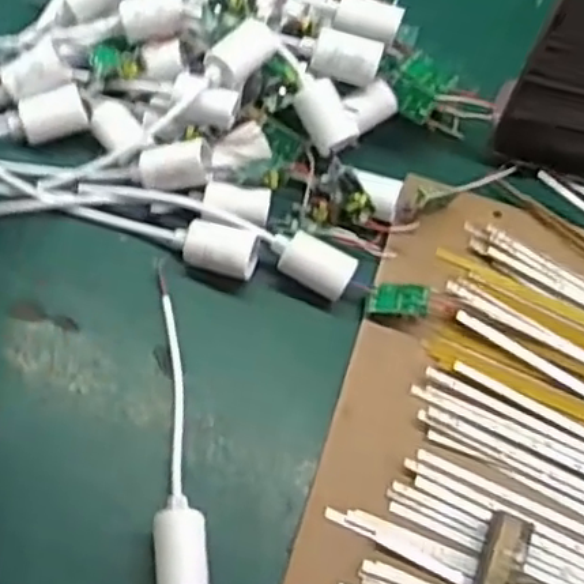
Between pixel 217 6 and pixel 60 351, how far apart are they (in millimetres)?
257

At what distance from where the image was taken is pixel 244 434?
1.592 ft

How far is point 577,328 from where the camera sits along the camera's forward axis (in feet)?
1.787

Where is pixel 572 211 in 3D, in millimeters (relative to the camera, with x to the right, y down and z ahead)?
(184, -53, 594)

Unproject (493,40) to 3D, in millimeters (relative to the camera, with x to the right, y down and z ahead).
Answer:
(155, -199, 696)

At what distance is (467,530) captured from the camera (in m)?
0.473

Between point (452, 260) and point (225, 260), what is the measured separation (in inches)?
6.10

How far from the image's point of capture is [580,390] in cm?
52.3

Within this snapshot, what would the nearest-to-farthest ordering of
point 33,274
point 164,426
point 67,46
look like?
point 164,426, point 33,274, point 67,46

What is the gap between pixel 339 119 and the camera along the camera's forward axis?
55.4cm

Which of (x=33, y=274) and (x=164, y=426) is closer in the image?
(x=164, y=426)

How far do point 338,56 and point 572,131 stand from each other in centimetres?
16.9

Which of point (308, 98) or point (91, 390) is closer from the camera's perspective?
point (91, 390)

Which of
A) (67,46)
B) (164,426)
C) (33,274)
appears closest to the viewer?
(164,426)

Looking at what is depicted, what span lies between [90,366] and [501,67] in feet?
1.308

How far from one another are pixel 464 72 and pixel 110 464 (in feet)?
1.357

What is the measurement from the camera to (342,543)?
459mm

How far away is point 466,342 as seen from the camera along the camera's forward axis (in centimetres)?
53.0

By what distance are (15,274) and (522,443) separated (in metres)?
0.325

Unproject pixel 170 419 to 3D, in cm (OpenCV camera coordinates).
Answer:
(-7.1, 7.4, 47.1)

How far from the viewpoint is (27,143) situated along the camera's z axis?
21.97 inches

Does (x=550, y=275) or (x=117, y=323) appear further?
(x=550, y=275)

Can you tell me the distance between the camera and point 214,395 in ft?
1.624
